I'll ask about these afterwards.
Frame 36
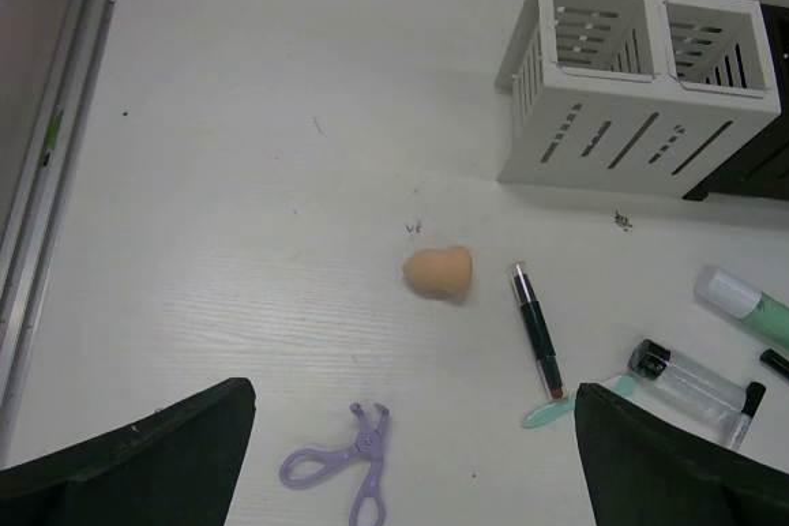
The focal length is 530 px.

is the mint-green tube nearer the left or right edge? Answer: right
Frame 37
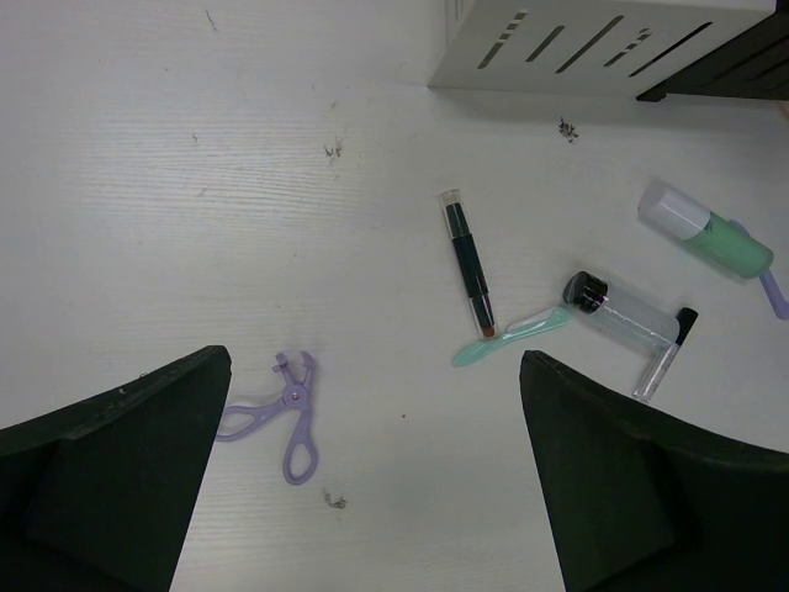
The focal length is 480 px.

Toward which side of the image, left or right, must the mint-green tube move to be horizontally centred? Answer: left
